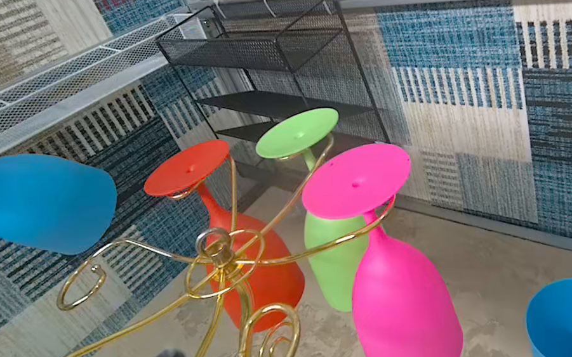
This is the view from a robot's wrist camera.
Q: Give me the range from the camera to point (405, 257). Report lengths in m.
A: About 0.312 meters.
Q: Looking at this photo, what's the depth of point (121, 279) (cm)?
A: About 93.7 centimeters.
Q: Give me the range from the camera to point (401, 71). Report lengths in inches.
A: About 25.4 inches.
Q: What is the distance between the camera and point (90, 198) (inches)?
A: About 18.2 inches.
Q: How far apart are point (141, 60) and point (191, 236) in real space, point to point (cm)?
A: About 36.0 centimeters.
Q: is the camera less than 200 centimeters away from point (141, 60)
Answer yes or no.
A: Yes.
